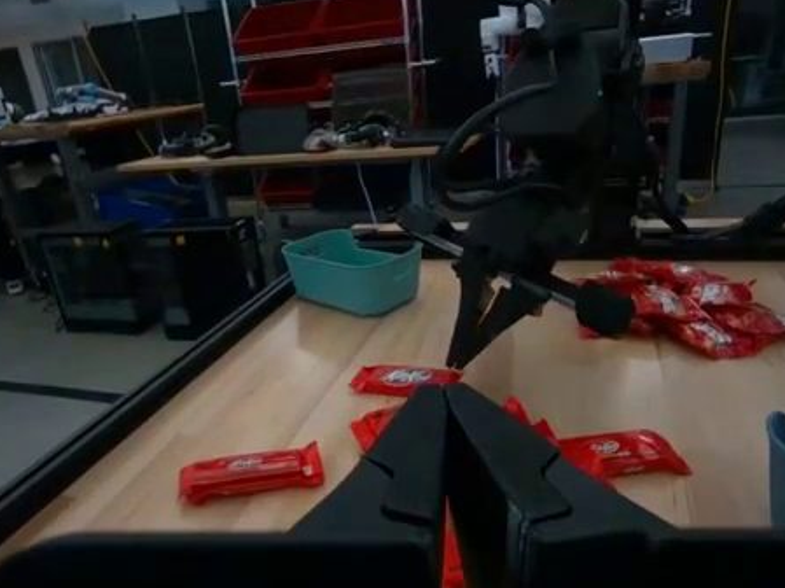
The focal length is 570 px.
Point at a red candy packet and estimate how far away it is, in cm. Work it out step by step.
Pixel: (252, 473)
Opposite edges: (179, 487), (320, 463)
Size in pixels = sqrt((320 - 179)^2 + (487 - 463)^2) = 143 px
Actual size ≈ 8.9 cm
Depth = focal length * actual size / size in pixels = 570 * 8.9 / 143 = 35.5 cm
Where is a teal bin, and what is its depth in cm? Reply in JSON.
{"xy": [354, 279], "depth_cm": 59.2}
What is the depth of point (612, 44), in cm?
39.9
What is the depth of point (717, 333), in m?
0.47
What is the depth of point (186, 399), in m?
0.47
